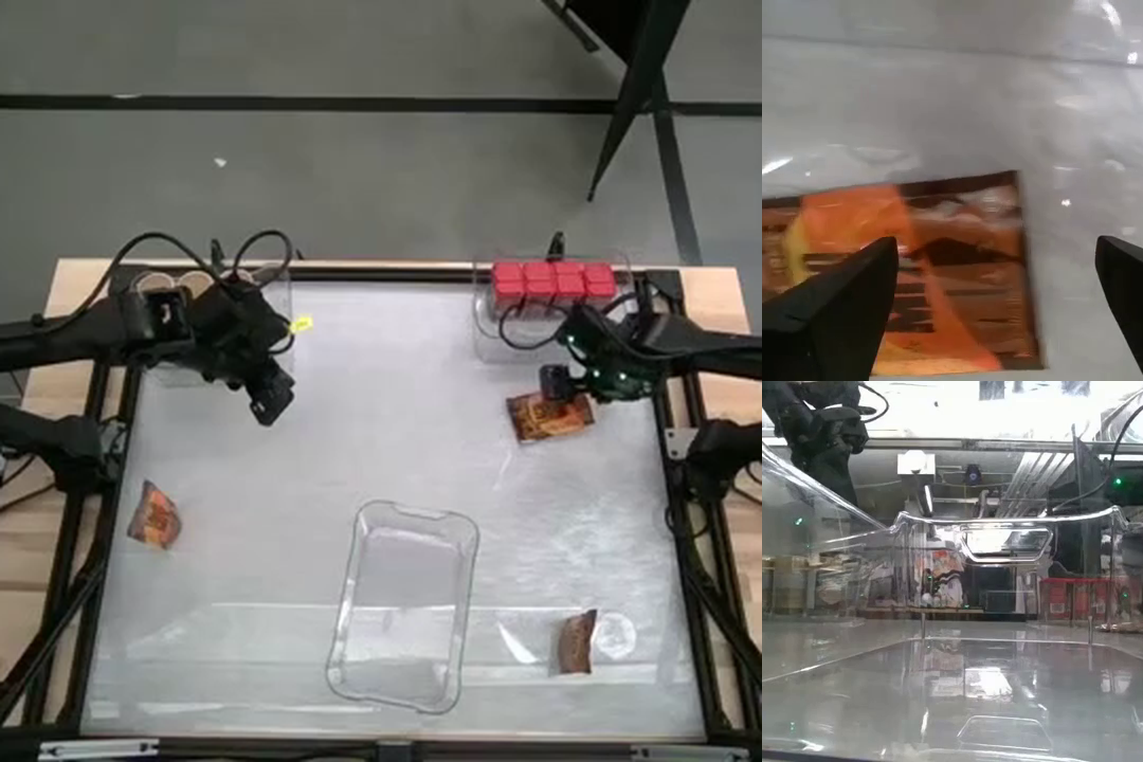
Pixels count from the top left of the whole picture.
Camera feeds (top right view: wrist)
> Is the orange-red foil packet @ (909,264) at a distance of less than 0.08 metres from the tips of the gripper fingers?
Yes.
